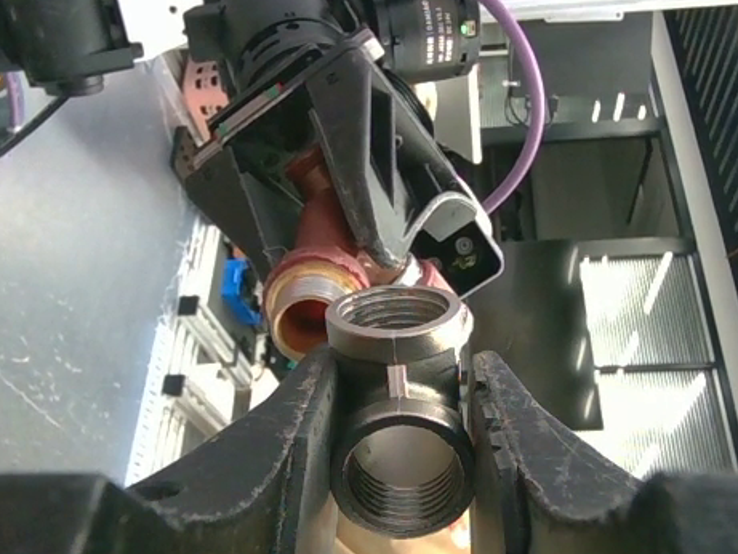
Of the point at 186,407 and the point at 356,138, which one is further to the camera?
the point at 186,407

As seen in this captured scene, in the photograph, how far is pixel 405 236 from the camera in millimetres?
215

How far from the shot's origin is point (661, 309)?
4100mm

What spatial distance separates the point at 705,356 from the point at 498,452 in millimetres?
4352

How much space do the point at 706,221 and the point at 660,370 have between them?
1009mm

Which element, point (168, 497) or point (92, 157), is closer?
point (168, 497)

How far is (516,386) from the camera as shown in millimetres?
112

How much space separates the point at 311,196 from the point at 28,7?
35.0cm

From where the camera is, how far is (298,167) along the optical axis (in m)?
0.231

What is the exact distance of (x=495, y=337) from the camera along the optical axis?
4.211m

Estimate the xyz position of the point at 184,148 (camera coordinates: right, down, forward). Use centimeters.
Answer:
(-24.7, -17.4, 94.7)

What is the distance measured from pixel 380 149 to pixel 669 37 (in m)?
5.206

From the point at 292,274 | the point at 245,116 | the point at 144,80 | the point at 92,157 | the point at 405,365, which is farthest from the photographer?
the point at 144,80

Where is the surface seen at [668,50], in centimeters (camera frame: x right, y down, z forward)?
(208.6, -157.8, 467.9)

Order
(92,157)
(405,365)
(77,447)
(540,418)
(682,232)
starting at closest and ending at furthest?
(540,418) < (405,365) < (77,447) < (92,157) < (682,232)

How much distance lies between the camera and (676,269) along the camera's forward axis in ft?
13.660

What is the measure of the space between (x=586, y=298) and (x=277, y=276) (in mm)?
4274

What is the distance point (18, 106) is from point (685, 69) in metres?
4.765

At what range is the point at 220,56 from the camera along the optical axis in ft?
1.101

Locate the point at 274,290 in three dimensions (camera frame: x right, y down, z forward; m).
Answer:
(-0.026, 0.004, 0.193)

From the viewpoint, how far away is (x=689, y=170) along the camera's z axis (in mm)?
4344

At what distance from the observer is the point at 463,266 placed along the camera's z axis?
13.20 inches
